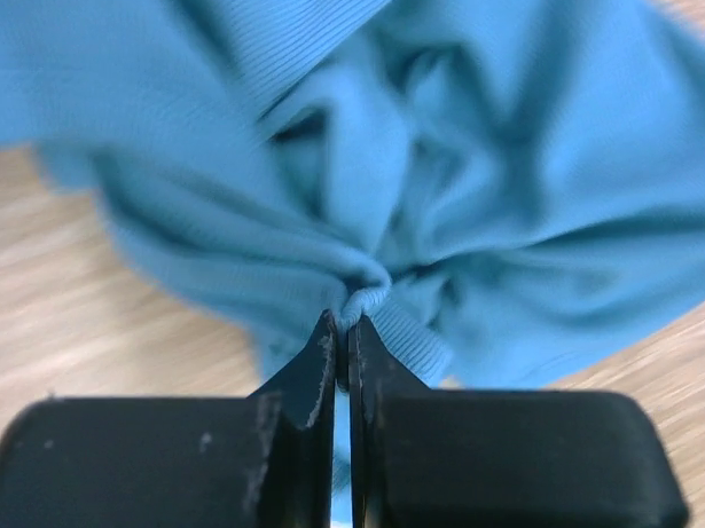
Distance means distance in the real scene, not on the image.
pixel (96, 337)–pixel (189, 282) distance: 4.6 cm
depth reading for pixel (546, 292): 15.3 cm
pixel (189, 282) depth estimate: 14.6 cm
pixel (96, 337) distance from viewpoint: 16.0 cm
